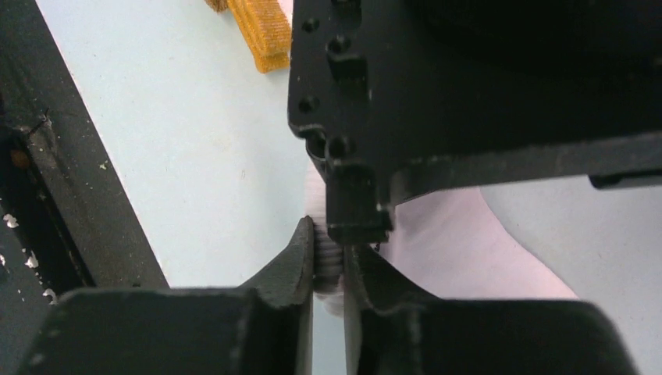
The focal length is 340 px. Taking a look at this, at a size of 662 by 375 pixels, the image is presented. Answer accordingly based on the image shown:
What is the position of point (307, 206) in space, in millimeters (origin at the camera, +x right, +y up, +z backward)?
(-12, -9, -158)

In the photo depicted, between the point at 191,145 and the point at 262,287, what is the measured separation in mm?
98

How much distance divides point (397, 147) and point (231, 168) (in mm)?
124

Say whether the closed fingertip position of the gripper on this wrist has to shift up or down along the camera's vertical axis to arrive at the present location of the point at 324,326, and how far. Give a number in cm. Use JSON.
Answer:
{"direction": "down", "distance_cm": 5.2}

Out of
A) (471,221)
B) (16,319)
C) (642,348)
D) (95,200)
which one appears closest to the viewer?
(16,319)

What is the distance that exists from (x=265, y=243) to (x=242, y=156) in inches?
1.65

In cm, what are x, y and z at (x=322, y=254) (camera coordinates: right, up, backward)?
(-0.4, -2.5, -12.6)

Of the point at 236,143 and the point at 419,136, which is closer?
the point at 419,136

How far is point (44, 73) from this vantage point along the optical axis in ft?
0.493

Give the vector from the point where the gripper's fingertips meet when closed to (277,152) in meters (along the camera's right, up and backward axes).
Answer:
(-0.025, 0.033, -0.011)

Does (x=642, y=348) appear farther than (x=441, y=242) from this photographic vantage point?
Yes

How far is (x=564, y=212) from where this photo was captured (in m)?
0.201

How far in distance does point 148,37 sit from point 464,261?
19.0cm

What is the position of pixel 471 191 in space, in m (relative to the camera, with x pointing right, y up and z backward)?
(0.076, -0.002, -0.185)

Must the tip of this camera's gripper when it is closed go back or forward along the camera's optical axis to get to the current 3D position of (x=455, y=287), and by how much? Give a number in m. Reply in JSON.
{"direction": "forward", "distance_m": 0.033}

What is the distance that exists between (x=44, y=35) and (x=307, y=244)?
153 mm

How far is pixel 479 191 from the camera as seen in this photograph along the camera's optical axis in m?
0.187

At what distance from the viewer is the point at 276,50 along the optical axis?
13.8 cm

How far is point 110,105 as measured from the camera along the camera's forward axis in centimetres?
14.3

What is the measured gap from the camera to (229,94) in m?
0.155

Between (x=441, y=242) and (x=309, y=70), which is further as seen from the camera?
(x=441, y=242)

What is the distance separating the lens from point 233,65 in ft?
0.510

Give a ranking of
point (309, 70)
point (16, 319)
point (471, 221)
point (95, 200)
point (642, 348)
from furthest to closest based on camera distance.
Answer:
1. point (642, 348)
2. point (471, 221)
3. point (95, 200)
4. point (16, 319)
5. point (309, 70)

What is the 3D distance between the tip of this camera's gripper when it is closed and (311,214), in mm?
11

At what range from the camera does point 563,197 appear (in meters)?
0.201

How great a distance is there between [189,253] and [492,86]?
143 millimetres

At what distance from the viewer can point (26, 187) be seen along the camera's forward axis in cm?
14.6
